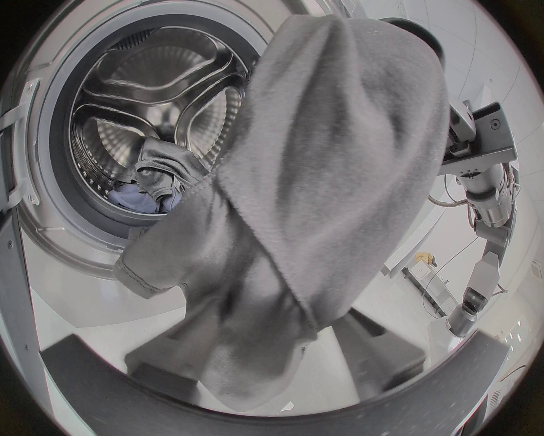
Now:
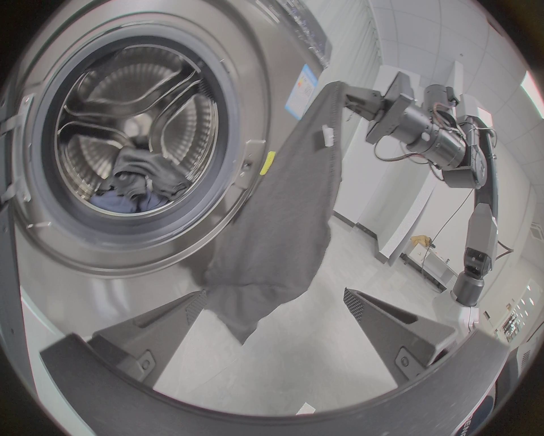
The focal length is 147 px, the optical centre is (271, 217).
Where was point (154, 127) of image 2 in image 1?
[181, 118]
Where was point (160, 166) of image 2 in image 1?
[190, 166]
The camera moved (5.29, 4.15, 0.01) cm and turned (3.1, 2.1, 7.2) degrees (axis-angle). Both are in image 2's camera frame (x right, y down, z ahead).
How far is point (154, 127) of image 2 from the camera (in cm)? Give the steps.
In image 1: (181, 118)
Lens distortion: too large to triangulate
Estimated depth ≈ 30.4 cm
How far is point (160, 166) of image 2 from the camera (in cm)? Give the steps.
In image 1: (190, 166)
Lens distortion: too large to triangulate
Estimated depth ≈ 25.0 cm
